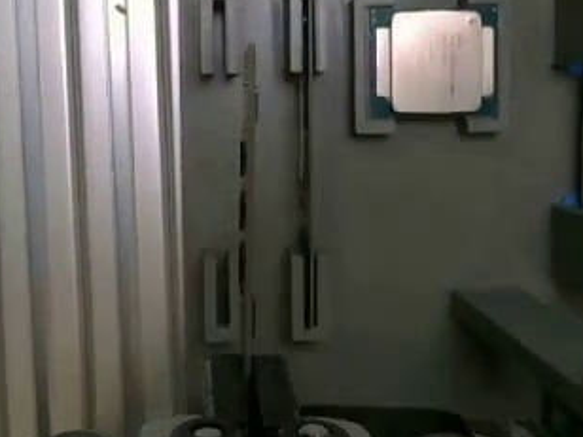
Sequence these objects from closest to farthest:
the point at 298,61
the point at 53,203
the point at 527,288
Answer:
the point at 298,61 < the point at 53,203 < the point at 527,288

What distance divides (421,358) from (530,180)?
3.61 inches

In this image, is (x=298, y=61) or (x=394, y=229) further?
(x=394, y=229)

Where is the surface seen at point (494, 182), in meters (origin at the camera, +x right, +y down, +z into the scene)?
(0.088, -0.016, 0.340)

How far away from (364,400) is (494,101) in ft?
0.47

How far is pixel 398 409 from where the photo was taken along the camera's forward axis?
330 mm

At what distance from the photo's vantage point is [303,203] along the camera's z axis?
0.33m

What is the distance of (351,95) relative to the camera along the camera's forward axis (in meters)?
0.33

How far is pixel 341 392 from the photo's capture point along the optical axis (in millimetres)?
343

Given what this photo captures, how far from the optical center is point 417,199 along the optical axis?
1.106ft

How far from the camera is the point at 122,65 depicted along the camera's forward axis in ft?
1.06

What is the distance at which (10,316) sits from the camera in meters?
0.33

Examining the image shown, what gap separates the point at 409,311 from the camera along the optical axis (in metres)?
0.34

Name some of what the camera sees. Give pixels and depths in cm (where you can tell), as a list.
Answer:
- ram (245,159)
- processor chip (434,57): 31.5 cm
- grey fixture tray (434,237): 34.0 cm

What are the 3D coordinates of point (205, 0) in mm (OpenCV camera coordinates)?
(-35, -90, 300)

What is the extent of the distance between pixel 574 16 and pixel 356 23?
8.8cm

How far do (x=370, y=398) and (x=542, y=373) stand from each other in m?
0.10

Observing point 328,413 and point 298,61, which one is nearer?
point 298,61
